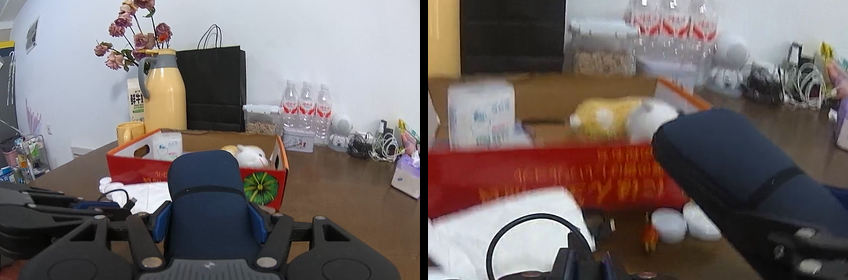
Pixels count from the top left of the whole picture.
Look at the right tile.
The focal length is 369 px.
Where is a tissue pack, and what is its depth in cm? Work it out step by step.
Location: (480, 115)
Endpoints: (448, 115), (515, 112)
Apparent size = sqrt((515 - 448)^2 + (115 - 112)^2) = 67 px
Physical size: about 6.5 cm
Depth = focal length * physical size / apparent size = 369 * 6.5 / 67 = 35.8 cm
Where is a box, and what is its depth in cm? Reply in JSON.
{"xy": [504, 179], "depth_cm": 27.6}
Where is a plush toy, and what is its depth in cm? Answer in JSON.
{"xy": [622, 117], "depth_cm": 40.4}
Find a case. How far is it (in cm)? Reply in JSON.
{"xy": [731, 159], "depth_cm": 17.6}
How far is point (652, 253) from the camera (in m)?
0.28
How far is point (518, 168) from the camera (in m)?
0.27
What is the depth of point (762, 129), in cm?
56.8
